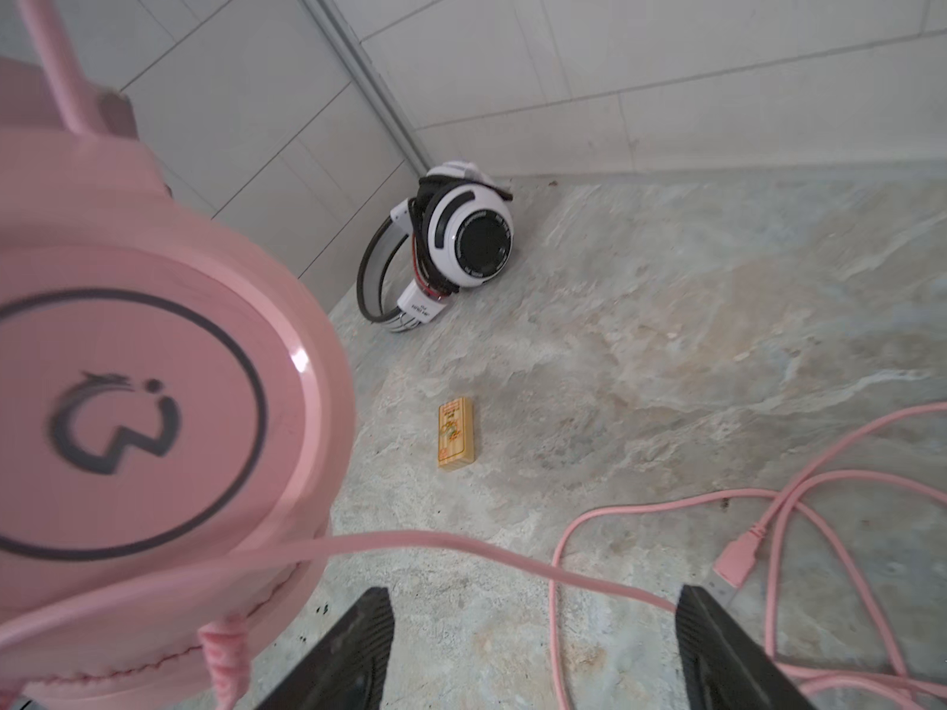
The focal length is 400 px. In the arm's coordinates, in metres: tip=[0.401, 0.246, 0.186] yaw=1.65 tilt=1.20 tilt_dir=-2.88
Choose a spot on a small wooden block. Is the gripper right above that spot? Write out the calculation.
Small wooden block: at (455, 433)
Going straight down, the gripper lands at: (660, 676)
Offset right in the picture ~ -0.138 m
Offset up in the picture ~ 0.168 m
Picture right, in the arm's axes = (cos(yaw), sin(yaw)) = (cos(1.65), sin(1.65)) = (-0.079, 0.997)
Picture up, in the arm's axes = (-sin(yaw), cos(yaw)) = (-0.997, -0.079)
Move = offset right * picture right + offset up * picture up = -0.138 * (-0.079, 0.997) + 0.168 * (-0.997, -0.079) = (-0.157, -0.151) m
Goal = tip + move = (0.401, 0.246) + (-0.157, -0.151) = (0.244, 0.095) m
Distance to move = sqrt((-0.157)**2 + (-0.151)**2) = 0.218 m
Lined up (within 0.02 m)? 0.218 >= 0.02, so no
